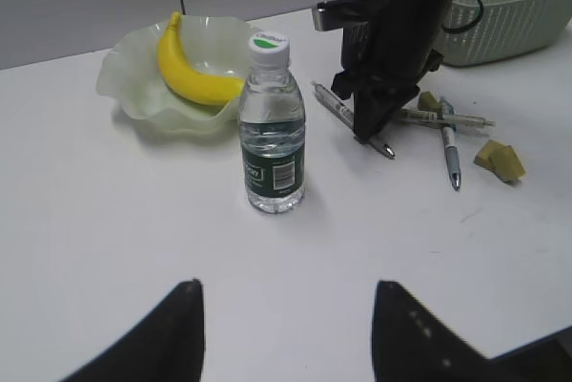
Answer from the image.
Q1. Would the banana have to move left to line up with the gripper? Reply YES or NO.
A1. NO

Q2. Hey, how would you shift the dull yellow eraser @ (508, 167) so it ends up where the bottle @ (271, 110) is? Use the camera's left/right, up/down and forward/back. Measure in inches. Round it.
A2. Left by 9 inches / up by 2 inches / back by 4 inches

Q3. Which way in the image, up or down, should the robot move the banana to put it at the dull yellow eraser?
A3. Down

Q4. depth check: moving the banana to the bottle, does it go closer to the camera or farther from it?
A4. Closer

